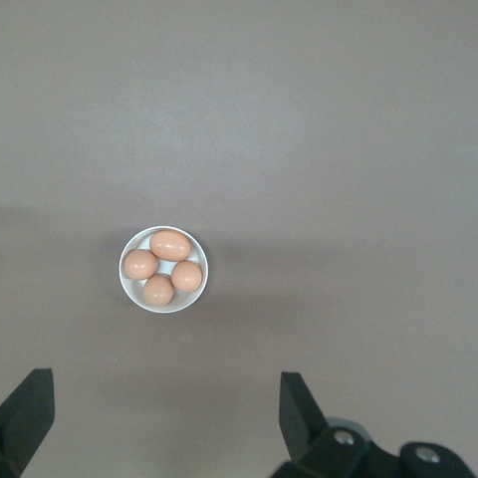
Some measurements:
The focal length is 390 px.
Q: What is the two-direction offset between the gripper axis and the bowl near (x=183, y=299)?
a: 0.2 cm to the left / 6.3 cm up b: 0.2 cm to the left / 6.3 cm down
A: b: 0.2 cm to the left / 6.3 cm down
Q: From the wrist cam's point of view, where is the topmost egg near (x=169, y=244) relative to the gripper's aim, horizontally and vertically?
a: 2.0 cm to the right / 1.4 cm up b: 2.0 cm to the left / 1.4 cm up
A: b: 2.0 cm to the left / 1.4 cm up
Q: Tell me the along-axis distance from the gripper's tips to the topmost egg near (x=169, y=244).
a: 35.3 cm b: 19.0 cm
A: a: 35.3 cm
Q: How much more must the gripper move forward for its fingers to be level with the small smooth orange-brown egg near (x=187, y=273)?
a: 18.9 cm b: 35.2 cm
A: b: 35.2 cm
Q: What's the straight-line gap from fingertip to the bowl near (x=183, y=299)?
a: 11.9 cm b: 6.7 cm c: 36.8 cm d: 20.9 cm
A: c: 36.8 cm
